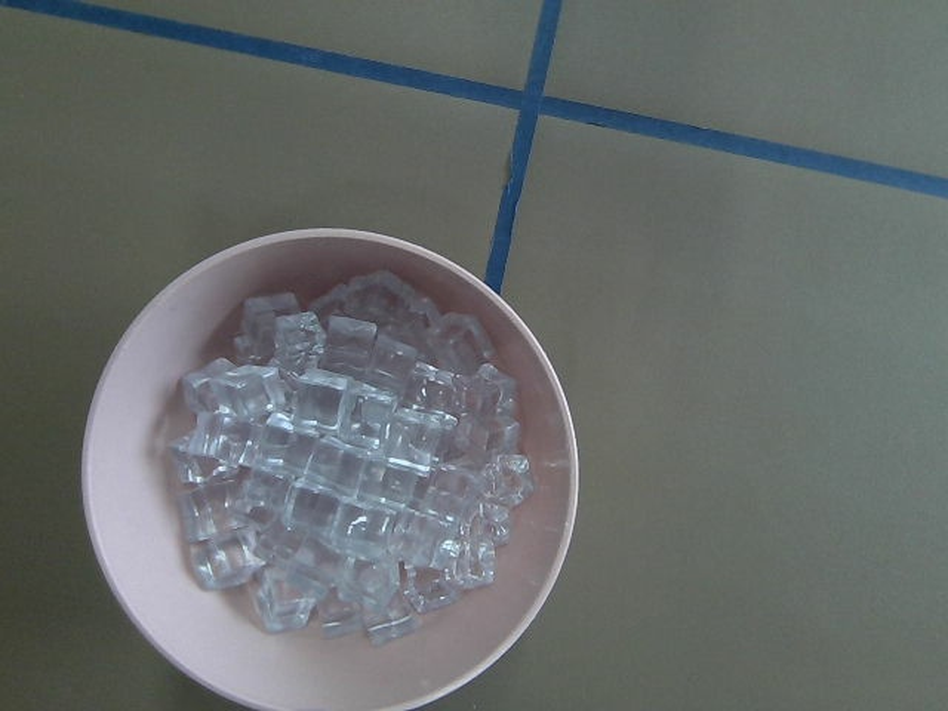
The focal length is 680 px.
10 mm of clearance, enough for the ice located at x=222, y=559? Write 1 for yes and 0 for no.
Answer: 0
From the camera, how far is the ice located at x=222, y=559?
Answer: 326 mm or so.
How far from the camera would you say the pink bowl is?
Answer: 305 mm from the camera.
